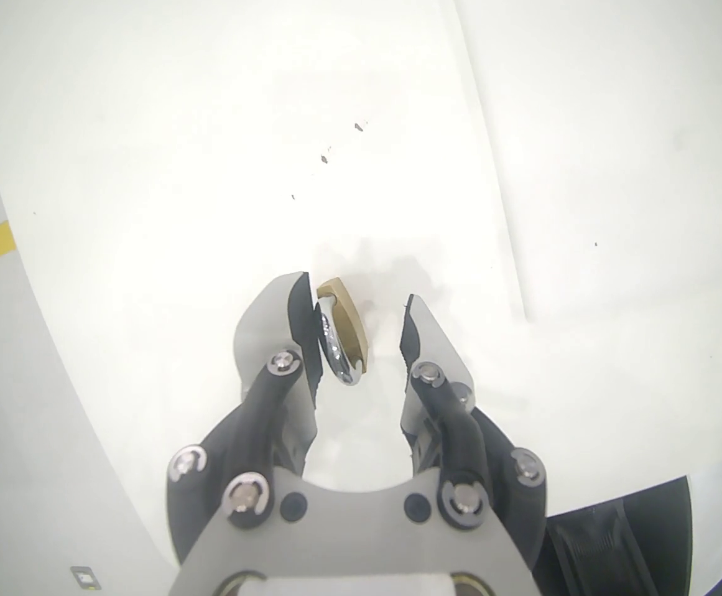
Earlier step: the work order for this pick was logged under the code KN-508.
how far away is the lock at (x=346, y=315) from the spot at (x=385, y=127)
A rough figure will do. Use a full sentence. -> The Euclidean distance from the spot at (x=385, y=127) to the lock at (x=346, y=315) measures 10 cm.
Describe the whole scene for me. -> A two-fingered gripper in grey and black reaches over a white surface, with a brass-coloured padlock with a shiny metal shackle between its open fingers. The surface has a few small dark marks and a visible edge or seam toward the right. A black item lies at the lower right, and a bit of yellow shows at the left edge.
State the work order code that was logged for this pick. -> The work order code logged for this pick was KN-508.
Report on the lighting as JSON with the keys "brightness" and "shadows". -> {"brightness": "bright", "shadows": "soft and faint"}
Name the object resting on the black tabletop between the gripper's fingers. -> A padlock, but the surface is white.
